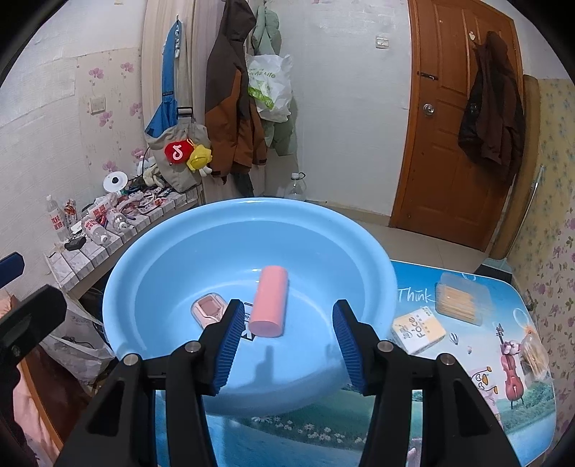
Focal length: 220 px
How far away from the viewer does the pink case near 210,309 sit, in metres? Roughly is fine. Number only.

0.22

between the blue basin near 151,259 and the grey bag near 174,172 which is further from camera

grey bag

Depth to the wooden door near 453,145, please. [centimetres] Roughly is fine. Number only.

101

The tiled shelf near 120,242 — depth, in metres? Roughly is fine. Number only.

0.62

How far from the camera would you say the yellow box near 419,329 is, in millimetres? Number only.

195

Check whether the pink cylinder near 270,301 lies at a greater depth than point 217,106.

no

